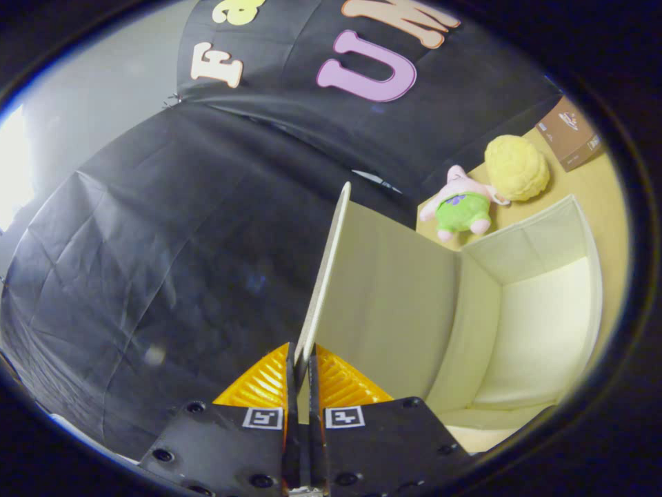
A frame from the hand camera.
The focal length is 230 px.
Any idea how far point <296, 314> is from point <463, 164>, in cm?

84.9

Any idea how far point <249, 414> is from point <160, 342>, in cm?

58.7

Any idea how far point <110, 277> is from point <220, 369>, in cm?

44.5

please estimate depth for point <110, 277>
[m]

0.411

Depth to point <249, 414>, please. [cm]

5.7

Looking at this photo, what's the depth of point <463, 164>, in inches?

27.9

